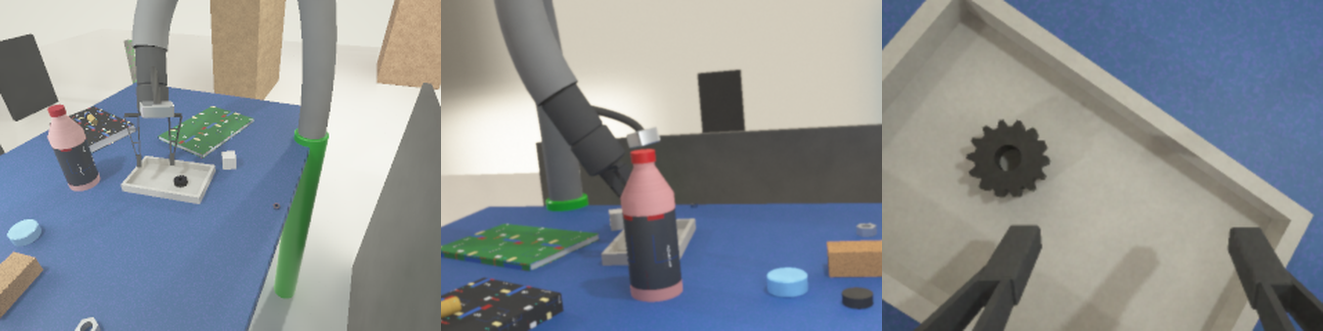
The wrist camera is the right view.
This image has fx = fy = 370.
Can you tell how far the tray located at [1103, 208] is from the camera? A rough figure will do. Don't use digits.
Sixteen centimetres.

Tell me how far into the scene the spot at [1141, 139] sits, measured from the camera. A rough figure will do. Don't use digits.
Sixteen centimetres.

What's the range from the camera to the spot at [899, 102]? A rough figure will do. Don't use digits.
Sixteen centimetres.

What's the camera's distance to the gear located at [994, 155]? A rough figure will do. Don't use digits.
Fifteen centimetres.

